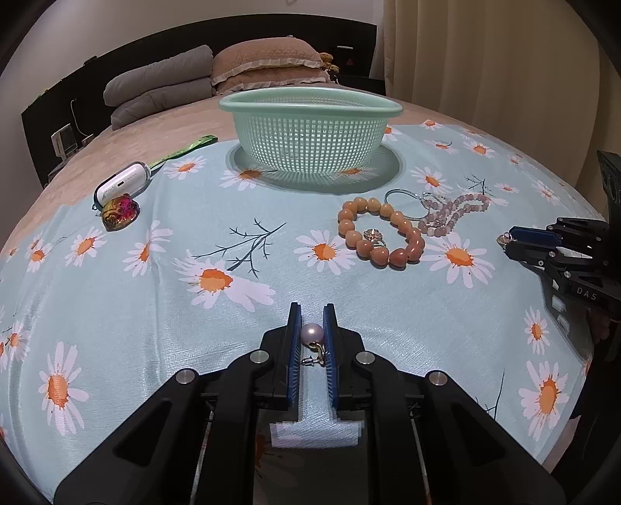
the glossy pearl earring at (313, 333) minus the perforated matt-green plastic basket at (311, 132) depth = -7.1 cm
